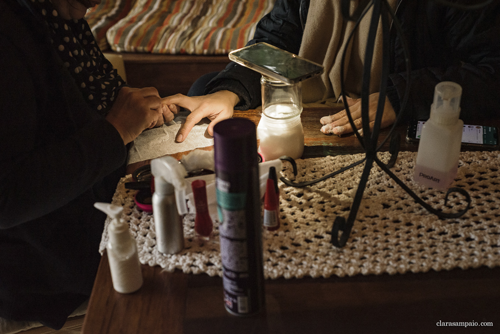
### Pick the farther one: the small white bottle with cap seen at 440,139 or the hairspray can seen at 239,216.
small white bottle with cap

### Between the nail polish bottle seen at 271,202 and the glass jar with candle seen at 280,119, what's the distance (m)?
0.197

### Report the depth value at the smartphone seen at 276,63. (in m)
0.894

### How much farther off is the glass jar with candle seen at 280,119 than point 271,255 (m)?
0.175

